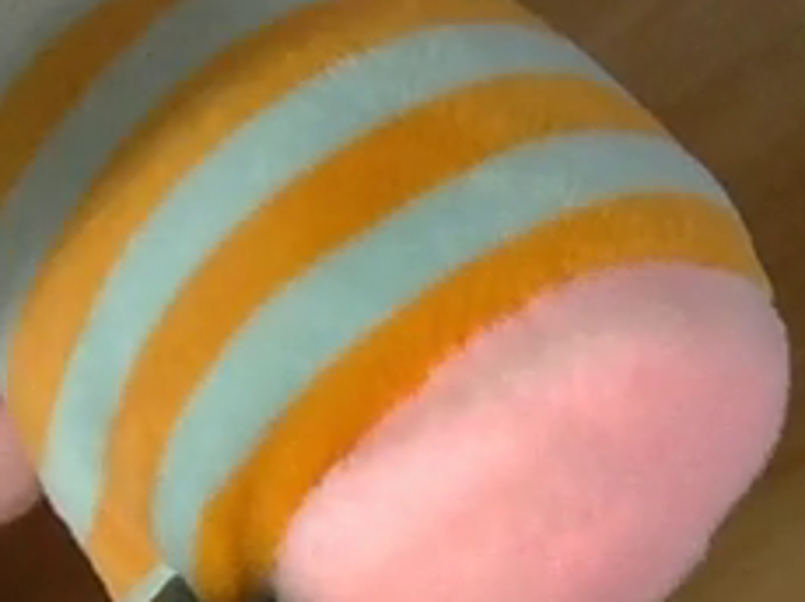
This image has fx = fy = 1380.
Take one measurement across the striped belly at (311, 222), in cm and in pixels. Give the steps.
True span ≈ 6.5 cm
Edge pixels: (14, 417), (576, 49)
Apparent span = √((576 − 14)² + (417 − 49)²) = 672 px
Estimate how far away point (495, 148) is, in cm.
11.9
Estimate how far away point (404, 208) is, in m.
0.118
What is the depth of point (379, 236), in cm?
11.8
